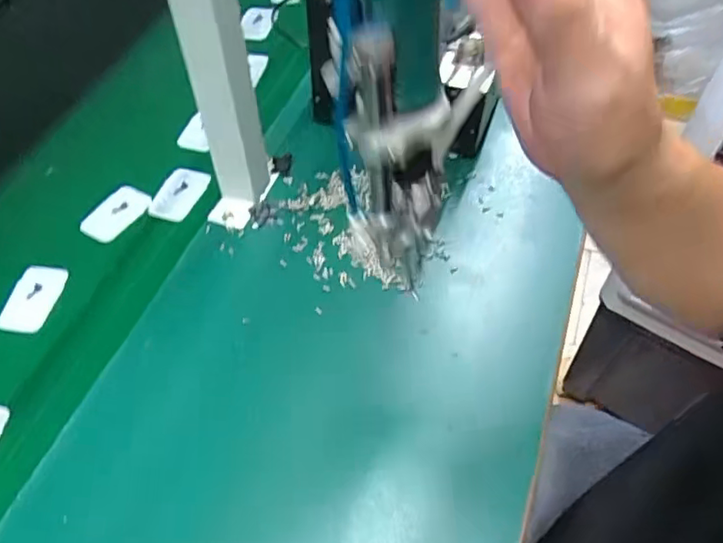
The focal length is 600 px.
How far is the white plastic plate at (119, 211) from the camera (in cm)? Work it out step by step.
Edge pixels: (88, 237), (141, 191)
Actual size: about 7.2 cm
Apparent size = sqrt((141 - 88)^2 + (237 - 191)^2) = 70 px
Distance = focal length * actual size / apparent size = 600 * 7.2 / 70 = 61.7 cm
